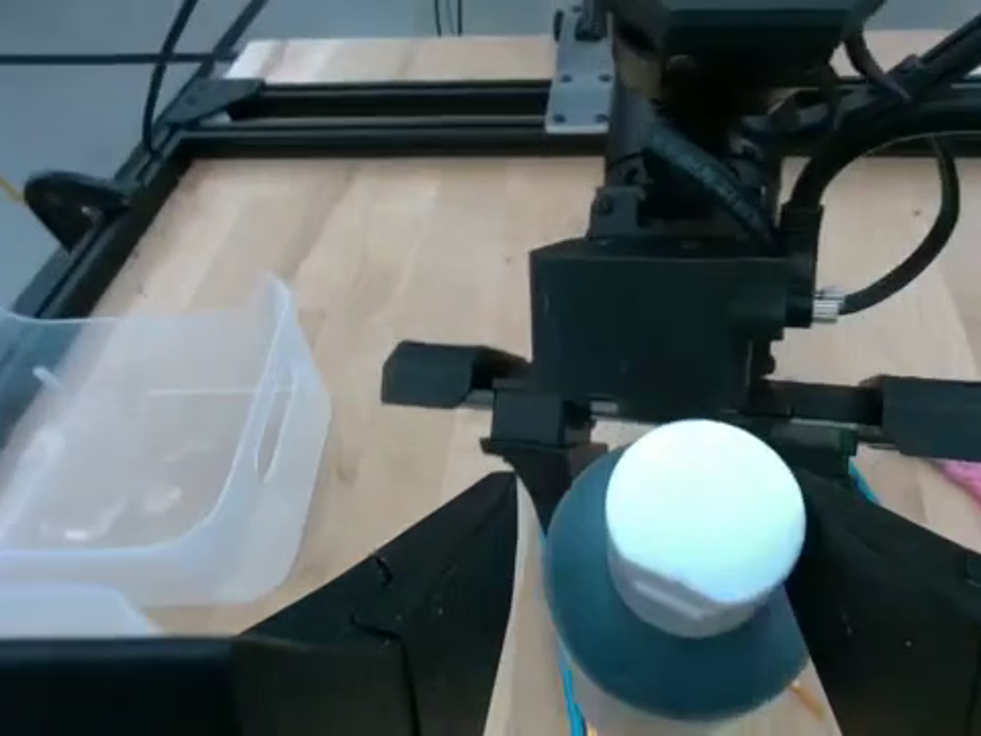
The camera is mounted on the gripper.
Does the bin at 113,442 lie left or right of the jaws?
Left

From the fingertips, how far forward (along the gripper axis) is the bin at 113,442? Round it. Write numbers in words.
Twenty-three centimetres

